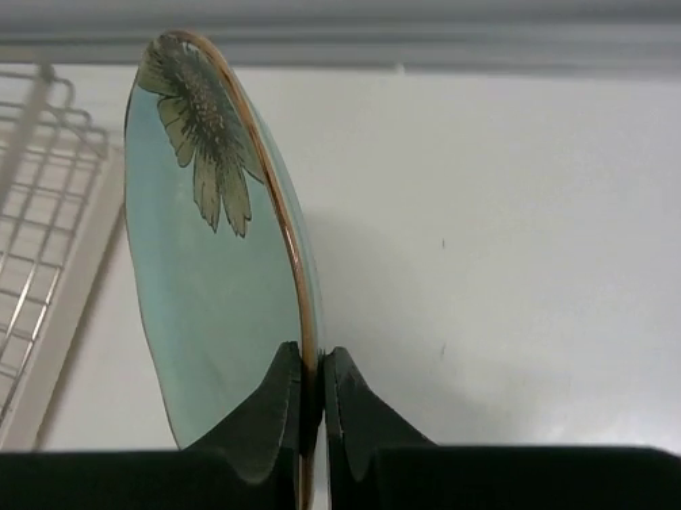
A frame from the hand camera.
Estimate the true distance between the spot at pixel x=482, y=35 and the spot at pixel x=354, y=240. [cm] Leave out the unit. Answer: 19.7
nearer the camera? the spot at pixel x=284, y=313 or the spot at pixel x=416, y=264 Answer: spot at pixel x=284, y=313
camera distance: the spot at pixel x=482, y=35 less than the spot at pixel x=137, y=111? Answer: no
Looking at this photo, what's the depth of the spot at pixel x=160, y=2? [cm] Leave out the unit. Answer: 54.1
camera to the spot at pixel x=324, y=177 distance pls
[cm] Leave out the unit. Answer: 42.3
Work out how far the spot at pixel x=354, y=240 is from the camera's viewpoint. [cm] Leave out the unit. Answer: 39.9
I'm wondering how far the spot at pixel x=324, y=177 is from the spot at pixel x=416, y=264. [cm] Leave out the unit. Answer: 10.4
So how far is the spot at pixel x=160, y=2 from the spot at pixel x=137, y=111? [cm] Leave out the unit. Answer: 39.4
